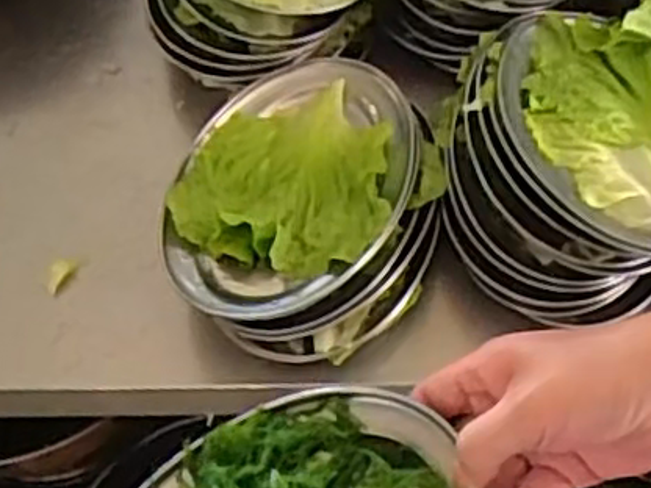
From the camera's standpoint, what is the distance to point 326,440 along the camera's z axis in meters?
0.450

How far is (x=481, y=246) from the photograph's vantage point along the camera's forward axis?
0.612 meters

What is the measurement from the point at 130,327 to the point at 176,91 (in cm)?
19.6

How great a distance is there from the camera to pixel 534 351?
1.356 ft

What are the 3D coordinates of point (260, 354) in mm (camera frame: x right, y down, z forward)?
(-39, 68, 599)

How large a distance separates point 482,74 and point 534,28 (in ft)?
0.187

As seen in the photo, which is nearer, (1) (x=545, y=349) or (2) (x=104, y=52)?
(1) (x=545, y=349)

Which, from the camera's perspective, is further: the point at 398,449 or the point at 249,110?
the point at 249,110

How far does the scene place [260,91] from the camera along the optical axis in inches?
26.97

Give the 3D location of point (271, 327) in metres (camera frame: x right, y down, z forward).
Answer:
(-0.032, 0.051, 0.588)

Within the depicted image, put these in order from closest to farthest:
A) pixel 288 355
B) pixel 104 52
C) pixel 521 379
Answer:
pixel 521 379 < pixel 288 355 < pixel 104 52

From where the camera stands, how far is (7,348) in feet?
2.103

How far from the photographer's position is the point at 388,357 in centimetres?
62.6

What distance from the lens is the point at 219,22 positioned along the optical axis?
698 millimetres

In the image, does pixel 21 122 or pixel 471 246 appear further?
pixel 21 122

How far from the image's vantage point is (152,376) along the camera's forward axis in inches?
24.58

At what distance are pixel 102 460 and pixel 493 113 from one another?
2.031 feet

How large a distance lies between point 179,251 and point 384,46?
242 mm

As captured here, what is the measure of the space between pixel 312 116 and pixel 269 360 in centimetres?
17.9

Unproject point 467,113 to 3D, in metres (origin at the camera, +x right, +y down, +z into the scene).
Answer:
(0.089, -0.081, 0.614)

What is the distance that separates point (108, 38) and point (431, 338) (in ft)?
1.157

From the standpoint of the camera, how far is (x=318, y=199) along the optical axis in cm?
63.7

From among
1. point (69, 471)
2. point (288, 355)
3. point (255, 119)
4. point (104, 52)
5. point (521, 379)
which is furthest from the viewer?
point (69, 471)
